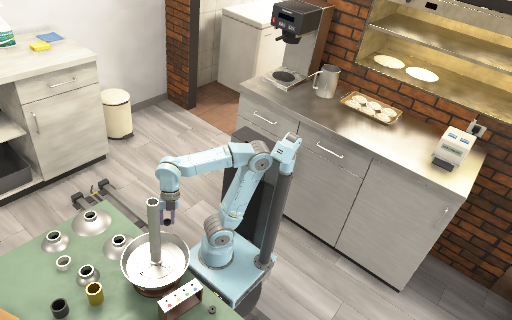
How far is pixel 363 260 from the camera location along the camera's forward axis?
2.201 metres

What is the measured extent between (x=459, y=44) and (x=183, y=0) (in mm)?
2104

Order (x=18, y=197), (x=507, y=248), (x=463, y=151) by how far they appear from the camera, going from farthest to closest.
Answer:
(x=18, y=197) > (x=507, y=248) > (x=463, y=151)

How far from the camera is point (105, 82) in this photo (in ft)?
9.899

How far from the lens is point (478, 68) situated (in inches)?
89.55

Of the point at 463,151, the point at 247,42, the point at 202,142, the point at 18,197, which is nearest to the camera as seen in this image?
the point at 463,151

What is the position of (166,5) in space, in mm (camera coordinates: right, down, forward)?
(-786, -1357, 3119)

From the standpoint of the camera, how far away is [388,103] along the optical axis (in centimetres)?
223.3

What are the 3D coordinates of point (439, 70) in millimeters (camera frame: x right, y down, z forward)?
(1216, -593, 2354)

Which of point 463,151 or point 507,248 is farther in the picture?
point 507,248

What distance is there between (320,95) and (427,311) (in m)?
1.468

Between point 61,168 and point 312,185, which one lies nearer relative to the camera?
point 312,185

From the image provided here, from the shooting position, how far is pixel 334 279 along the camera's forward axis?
224.3 cm

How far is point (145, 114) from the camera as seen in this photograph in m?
3.411

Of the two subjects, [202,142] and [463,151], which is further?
[202,142]

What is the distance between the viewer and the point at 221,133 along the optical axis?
10.943ft

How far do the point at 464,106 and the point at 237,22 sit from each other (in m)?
2.315

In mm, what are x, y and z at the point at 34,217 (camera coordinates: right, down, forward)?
(-1435, 372, 2300)

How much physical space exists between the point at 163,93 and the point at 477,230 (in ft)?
9.621

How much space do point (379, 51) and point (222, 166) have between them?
69.02 inches

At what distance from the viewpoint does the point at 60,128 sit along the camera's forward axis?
231.9 cm

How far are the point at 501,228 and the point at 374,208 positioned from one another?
83.6 centimetres

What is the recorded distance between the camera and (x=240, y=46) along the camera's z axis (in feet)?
11.924
